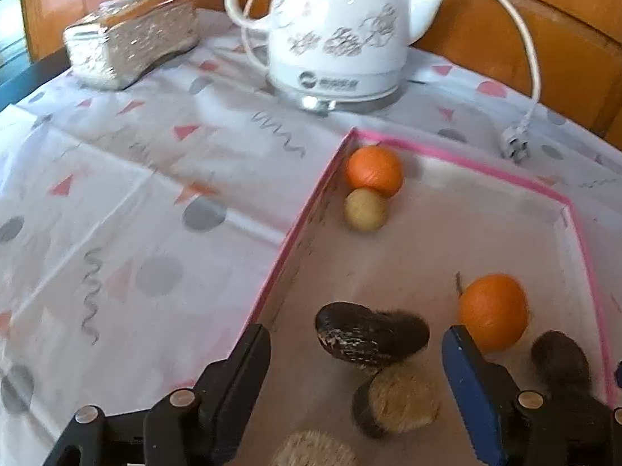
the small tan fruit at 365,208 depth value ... 20.3cm
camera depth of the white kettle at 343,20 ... 25.5cm
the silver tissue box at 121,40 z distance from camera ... 28.6cm
